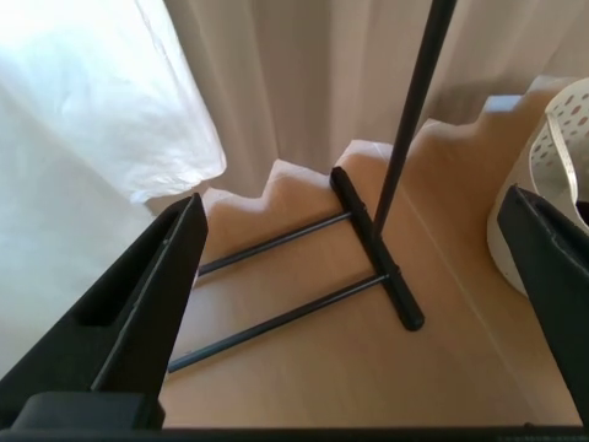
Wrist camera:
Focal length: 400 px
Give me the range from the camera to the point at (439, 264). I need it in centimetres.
about 86 centimetres

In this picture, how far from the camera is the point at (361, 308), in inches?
about 32 inches

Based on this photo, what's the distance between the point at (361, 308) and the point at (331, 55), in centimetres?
about 49 centimetres

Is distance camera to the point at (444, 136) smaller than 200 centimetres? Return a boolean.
true

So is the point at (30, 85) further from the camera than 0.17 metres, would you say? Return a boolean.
true

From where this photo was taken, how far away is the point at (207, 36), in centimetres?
about 53 centimetres

